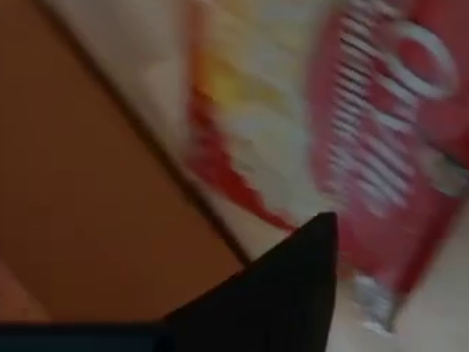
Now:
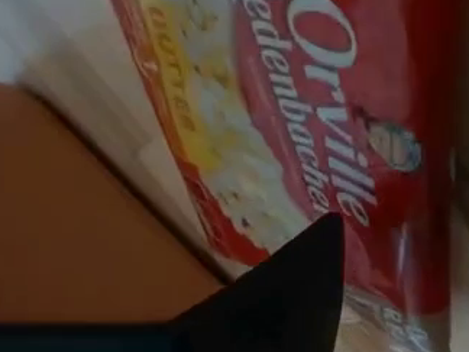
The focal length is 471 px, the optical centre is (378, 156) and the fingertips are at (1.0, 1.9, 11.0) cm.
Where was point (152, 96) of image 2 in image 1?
[192, 26]
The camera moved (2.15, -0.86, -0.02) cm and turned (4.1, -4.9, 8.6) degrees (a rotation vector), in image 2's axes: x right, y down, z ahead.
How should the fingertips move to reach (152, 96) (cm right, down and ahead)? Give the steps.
Match in image 1: (192, 26)
Lens distortion: small
Corrected for the turn = (192, 26) rotated by (-4.1, 4.9, -8.6) degrees = (225, 90)
Parallax in x = 225 - 152 = 73 px
Pixels from centre = 225 - 378 = -153 px
Depth = (focal length * move right - pixels from centre * move ahead) / parallax = (471 * 2.15 - (-153) * (-0.02)) / 73 = (1012.65 - 3.06) / 73 = 1009.59 / 73 = 13.8 cm
Right of the camera = (x - centre x) * depth / focal length = (152 - 378) * 13.8 / 471 = -6.6 cm
Down from the camera = (y - centre y) * depth / focal length = (96 - 156) * 13.8 / 471 = -1.8 cm
From the fingertips = (right, down, depth) - fingertips = (-6.6, -1.8, 13.8) - (1.0, 1.9, 11.0) = (-7.6, -3.7, 2.8) cm
Between the fingers? no
